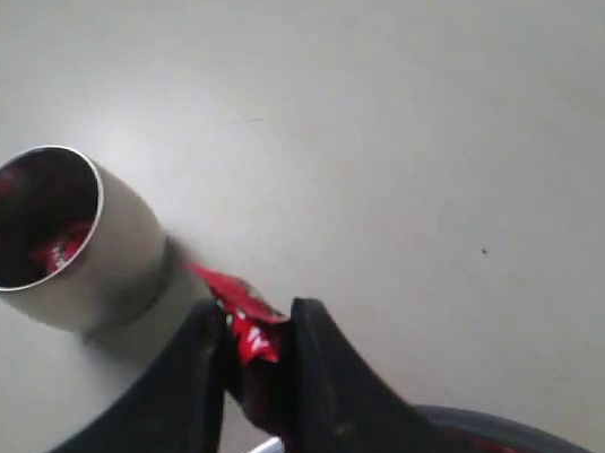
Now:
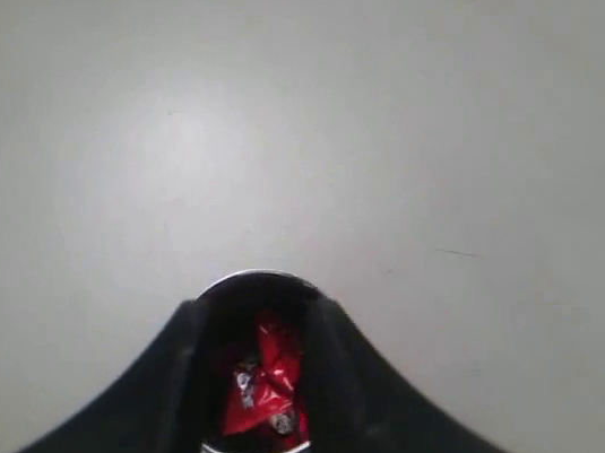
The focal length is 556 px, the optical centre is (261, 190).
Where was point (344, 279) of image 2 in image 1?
[161, 167]
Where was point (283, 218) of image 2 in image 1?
[106, 135]
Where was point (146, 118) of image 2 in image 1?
out of view
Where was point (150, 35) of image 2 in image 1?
out of view
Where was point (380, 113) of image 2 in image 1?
[176, 27]
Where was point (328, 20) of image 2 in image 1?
out of view
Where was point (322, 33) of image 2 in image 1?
out of view
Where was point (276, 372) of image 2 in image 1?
moved
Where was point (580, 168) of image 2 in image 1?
[338, 21]
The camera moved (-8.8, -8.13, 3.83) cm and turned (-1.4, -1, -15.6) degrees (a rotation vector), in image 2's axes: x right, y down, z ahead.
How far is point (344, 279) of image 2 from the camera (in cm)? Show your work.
In image 1: (161, 167)
Lens distortion: small
Corrected for the turn = (161, 167) rotated by (1.4, 1, 15.6) degrees = (182, 129)
Parallax in x = 182 - 344 = -162 px
Pixels from centre = 182 - 261 = -79 px
Depth = (focal length * move right - pixels from centre * move ahead) / parallax = (556 * (-8.8) - (-79) * 3.83) / (-162) = (-4892.8 - (-302.57)) / (-162) = -4590.23 / (-162) = 28.3 cm
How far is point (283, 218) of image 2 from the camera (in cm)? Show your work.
In image 1: (106, 135)
Lens distortion: small
Corrected for the turn = (106, 135) rotated by (1.4, 1, 15.6) degrees = (138, 83)
Parallax in x = 138 - 283 = -145 px
Pixels from centre = 138 - 261 = -123 px
Depth = (focal length * move right - pixels from centre * move ahead) / parallax = (556 * (-8.8) - (-123) * 3.83) / (-145) = (-4892.8 - (-471.09)) / (-145) = -4421.71 / (-145) = 30.5 cm
